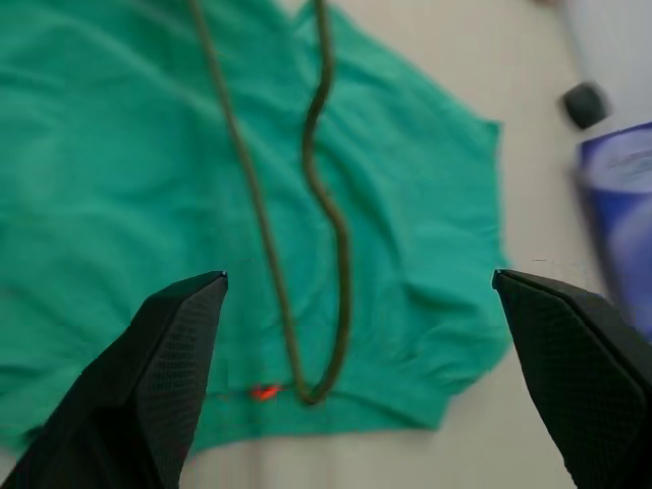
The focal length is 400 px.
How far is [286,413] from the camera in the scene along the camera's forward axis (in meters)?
0.208

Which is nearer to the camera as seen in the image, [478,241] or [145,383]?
[145,383]

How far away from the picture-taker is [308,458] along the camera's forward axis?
20.6 cm

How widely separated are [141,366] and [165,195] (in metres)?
0.170

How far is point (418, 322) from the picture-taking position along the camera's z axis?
0.262 m

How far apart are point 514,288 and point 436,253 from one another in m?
0.207

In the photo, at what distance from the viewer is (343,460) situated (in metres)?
0.216

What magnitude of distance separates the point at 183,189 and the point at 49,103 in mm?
78

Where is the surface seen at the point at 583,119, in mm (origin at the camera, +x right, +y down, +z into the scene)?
(363, -175, 554)

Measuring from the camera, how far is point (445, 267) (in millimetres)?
292

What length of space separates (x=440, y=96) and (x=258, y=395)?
0.328 metres

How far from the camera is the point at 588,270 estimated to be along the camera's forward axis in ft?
1.505

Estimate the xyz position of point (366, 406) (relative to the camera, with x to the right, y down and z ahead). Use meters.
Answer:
(0.025, 0.093, 0.231)

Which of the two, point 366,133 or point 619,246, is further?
point 619,246

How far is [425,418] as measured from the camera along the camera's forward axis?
25.1cm

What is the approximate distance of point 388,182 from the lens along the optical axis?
0.992ft

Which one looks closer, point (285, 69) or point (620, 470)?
point (620, 470)

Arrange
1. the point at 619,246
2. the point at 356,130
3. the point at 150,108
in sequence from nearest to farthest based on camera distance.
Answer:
the point at 150,108 < the point at 356,130 < the point at 619,246

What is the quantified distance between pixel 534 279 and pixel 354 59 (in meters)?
0.302

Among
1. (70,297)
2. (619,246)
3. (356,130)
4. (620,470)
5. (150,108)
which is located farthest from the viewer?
(619,246)

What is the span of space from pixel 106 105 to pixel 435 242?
23.3cm

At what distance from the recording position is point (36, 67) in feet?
0.671

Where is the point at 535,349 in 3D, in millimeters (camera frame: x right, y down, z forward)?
(46, 23, 86)
